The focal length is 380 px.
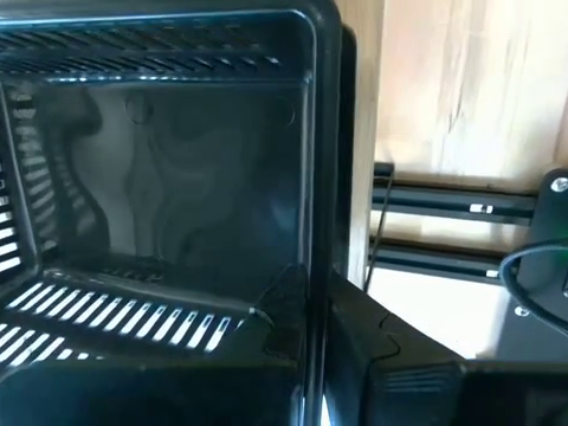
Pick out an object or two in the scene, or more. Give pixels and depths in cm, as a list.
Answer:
- black basket (136, 201): 21.2 cm

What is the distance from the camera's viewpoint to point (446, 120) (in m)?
0.277

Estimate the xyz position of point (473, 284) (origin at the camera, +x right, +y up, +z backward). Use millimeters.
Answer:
(156, -59, -314)

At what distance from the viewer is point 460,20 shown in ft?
0.817

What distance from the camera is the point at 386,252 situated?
0.325 metres

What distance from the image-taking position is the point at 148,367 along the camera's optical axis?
0.112ft

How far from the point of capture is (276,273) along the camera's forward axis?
195mm

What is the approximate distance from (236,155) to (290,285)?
10.8 cm

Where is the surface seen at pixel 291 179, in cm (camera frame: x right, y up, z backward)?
(0.3, 1.6, -17.8)

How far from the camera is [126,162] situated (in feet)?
0.675

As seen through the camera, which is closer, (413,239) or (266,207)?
(266,207)

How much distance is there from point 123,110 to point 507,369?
0.202 meters

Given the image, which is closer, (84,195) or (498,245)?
(84,195)

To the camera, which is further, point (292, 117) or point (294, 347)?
point (292, 117)

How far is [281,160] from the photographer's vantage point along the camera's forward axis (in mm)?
177

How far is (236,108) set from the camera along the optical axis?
0.576 feet

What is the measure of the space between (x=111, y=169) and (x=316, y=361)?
0.169m

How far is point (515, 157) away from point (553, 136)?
0.026 metres
